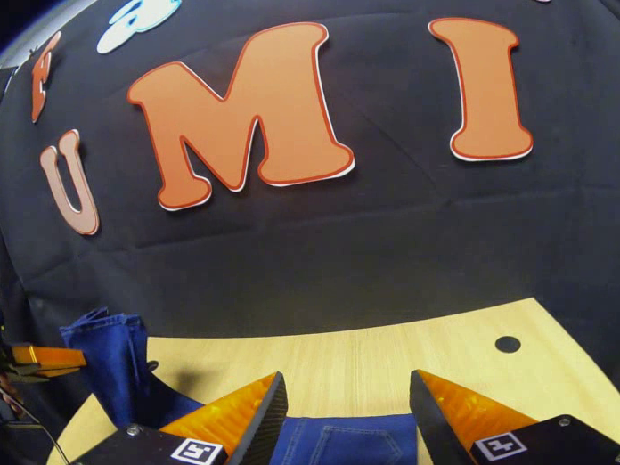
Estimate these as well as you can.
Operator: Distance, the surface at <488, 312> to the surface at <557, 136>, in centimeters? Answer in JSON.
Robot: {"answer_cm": 44.9}
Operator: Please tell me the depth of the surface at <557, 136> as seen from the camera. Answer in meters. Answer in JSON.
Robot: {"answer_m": 0.325}
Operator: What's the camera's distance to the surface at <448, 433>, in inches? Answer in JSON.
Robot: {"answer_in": 2.8}
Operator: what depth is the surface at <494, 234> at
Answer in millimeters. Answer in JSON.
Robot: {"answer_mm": 435}
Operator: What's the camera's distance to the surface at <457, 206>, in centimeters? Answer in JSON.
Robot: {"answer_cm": 42.0}
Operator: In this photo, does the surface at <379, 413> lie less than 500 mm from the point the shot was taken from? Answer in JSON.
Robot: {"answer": true}
